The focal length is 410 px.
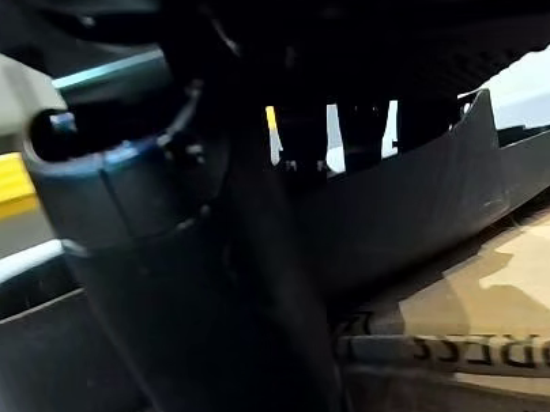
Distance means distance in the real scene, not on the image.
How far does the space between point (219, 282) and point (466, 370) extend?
0.165ft

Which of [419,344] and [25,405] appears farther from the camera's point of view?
[25,405]

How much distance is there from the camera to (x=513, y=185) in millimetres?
118

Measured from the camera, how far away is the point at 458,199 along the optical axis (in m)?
0.106

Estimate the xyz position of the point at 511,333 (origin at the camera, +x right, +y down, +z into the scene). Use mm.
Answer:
(44, 23, 69)

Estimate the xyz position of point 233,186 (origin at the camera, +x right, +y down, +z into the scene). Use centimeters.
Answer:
(-0.6, -0.3, 6.4)

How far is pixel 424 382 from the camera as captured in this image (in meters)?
0.077

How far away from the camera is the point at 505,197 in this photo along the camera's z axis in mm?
116

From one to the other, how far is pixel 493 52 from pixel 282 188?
43mm

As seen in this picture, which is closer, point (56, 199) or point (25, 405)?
point (56, 199)

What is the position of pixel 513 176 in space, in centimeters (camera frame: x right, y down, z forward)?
(7.2, -0.9, 11.8)

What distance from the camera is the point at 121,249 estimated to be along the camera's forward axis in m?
0.064

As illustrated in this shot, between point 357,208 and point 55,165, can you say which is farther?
point 357,208

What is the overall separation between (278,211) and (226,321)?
0.021 meters

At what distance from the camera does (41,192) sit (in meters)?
0.067

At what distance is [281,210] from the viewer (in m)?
0.072

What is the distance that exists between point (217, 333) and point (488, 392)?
5.1cm

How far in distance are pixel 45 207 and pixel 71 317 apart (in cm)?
4.3

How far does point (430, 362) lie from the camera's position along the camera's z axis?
77mm

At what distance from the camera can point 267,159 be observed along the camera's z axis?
0.071 metres
